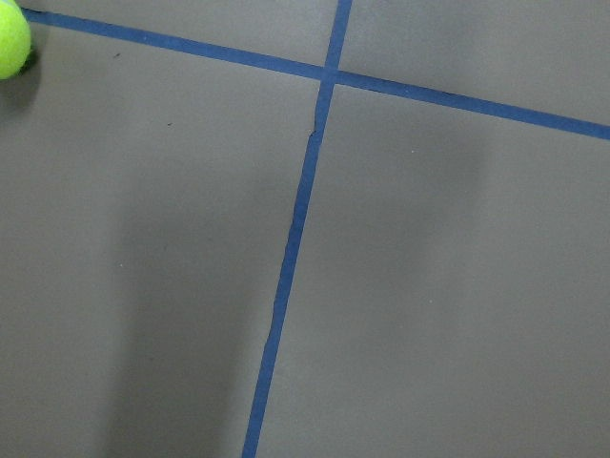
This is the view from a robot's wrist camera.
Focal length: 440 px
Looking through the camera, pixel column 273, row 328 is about 32.9cm away.
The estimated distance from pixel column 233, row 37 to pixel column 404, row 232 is 19.3cm.
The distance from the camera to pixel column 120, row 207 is 33.0cm.
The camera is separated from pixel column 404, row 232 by 32.8cm.
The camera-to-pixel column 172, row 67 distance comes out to 32.9cm.
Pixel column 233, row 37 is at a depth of 32.8cm.
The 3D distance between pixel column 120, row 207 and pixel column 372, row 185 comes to 18.9cm.
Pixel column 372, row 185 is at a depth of 32.8cm.
